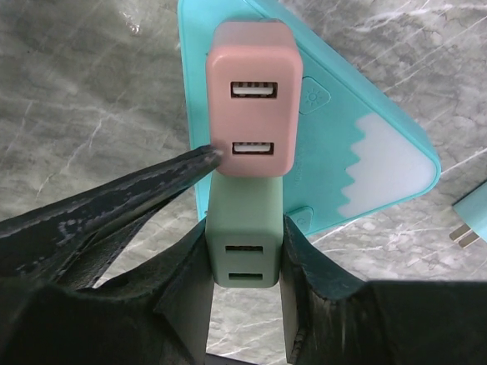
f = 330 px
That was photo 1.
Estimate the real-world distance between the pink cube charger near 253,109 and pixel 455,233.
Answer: 21.0 centimeters
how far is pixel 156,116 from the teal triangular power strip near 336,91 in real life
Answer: 9.6 centimeters
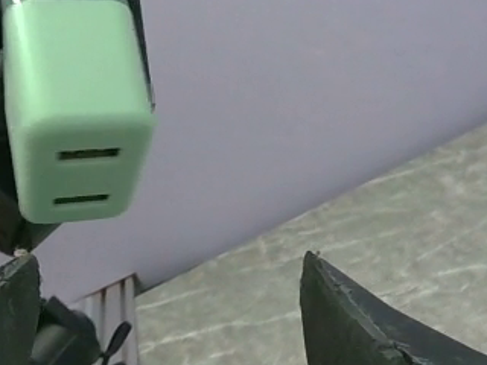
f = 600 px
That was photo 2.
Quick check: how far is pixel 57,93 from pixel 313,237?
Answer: 62.0 centimeters
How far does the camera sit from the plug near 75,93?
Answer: 11.6 centimeters
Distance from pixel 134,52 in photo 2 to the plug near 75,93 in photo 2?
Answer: 1.8 centimeters
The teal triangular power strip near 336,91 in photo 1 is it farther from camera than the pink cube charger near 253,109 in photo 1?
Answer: yes
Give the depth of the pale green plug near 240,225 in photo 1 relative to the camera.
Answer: 10.9 centimeters
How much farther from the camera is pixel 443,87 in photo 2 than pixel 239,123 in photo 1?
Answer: 73.3 centimeters
